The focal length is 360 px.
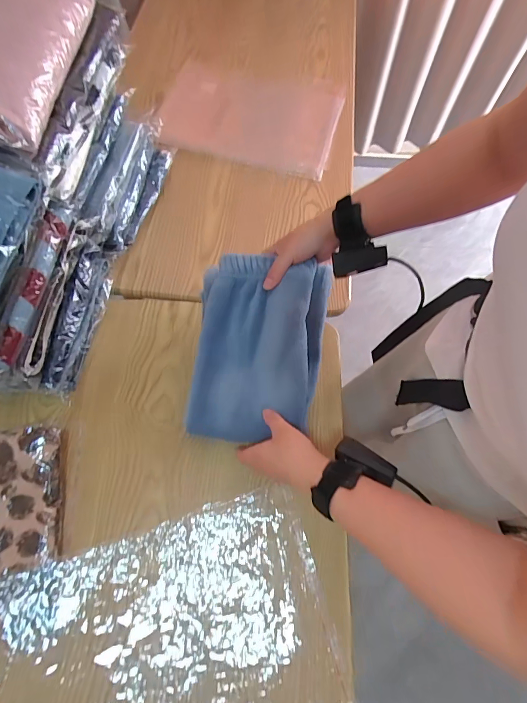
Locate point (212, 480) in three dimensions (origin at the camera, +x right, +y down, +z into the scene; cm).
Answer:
(-7.5, 18.7, 53.2)

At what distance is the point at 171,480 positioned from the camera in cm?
52.6

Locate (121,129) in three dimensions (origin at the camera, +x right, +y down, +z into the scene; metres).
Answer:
(-0.242, -0.378, 0.601)

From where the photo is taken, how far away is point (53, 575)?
458 millimetres

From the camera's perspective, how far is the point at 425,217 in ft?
1.416

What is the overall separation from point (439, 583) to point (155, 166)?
767 millimetres

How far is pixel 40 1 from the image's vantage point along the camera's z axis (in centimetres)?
40.1

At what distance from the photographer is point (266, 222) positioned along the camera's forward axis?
2.292 ft

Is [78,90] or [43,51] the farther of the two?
[78,90]

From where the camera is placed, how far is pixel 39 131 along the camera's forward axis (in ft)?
1.323

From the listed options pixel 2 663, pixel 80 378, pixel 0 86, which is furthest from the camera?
pixel 80 378

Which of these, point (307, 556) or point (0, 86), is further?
point (307, 556)

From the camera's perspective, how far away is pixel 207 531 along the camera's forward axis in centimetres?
50.7

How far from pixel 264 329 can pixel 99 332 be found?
11.53 inches

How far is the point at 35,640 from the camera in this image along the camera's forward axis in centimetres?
43.8

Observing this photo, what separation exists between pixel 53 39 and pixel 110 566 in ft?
2.149

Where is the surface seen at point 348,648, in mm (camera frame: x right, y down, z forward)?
(106, 372, 466)

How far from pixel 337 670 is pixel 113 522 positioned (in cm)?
33.7

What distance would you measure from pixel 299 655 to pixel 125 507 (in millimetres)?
291

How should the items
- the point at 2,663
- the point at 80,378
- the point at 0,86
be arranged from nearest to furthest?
the point at 0,86, the point at 2,663, the point at 80,378

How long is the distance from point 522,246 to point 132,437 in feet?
1.705

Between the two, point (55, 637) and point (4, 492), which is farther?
point (4, 492)

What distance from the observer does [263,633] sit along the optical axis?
467 mm
